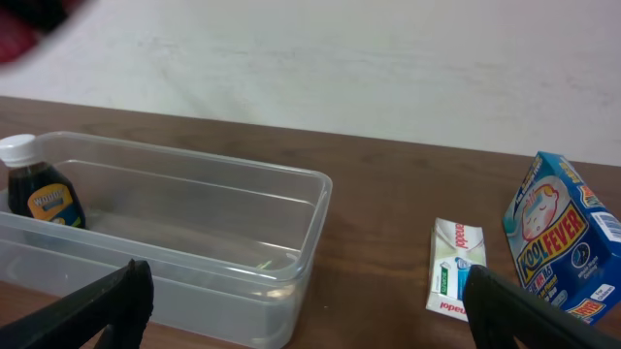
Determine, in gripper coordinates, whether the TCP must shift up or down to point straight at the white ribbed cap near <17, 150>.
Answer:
down
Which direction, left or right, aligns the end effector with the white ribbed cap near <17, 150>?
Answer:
left
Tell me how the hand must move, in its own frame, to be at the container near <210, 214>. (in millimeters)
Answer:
110 mm to the left, then 116 mm down, then 226 mm forward
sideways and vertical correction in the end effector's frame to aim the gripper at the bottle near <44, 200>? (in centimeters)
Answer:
25.6 cm to the left, then 7.8 cm down
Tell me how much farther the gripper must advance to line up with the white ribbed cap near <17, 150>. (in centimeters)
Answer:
18.9 cm
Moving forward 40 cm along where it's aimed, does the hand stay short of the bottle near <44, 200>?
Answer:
no
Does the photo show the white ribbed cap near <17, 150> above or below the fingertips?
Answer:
above
